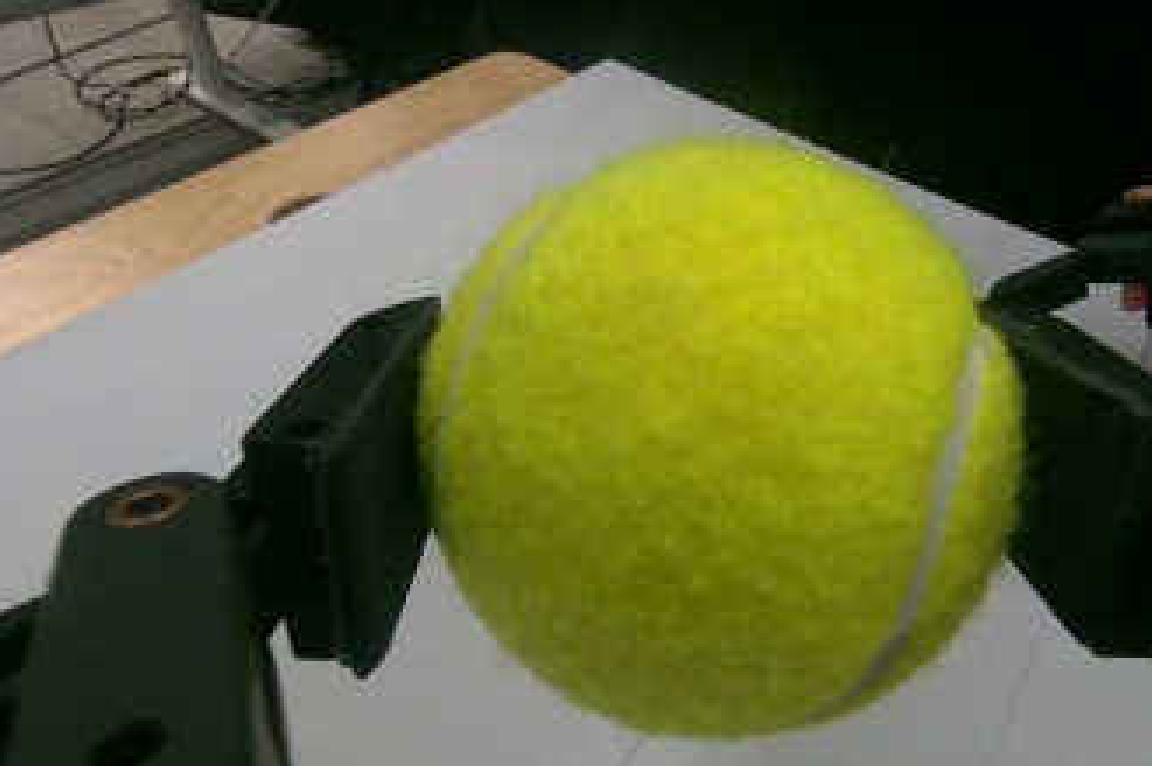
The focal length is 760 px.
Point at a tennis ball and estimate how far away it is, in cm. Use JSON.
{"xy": [719, 407], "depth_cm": 7.4}
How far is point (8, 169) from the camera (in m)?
1.513
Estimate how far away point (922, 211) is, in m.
0.454
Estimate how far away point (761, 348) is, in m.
0.074
